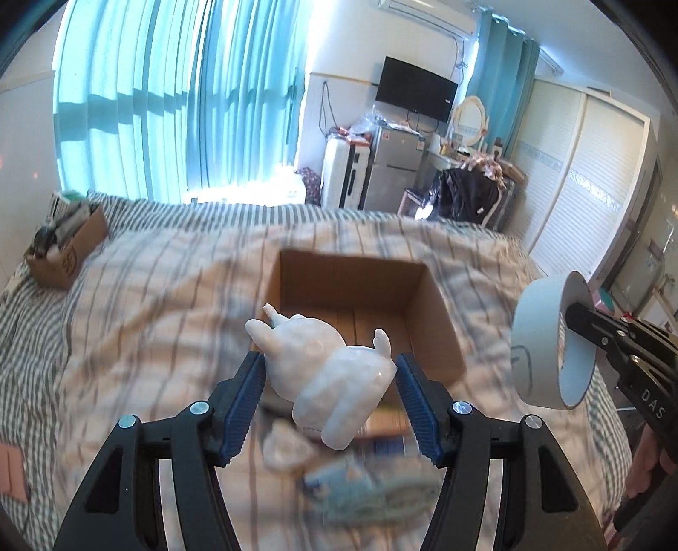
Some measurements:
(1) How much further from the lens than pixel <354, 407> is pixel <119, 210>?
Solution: around 0.421 m
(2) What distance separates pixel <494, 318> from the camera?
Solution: around 0.400 m
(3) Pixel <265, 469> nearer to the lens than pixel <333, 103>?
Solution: yep
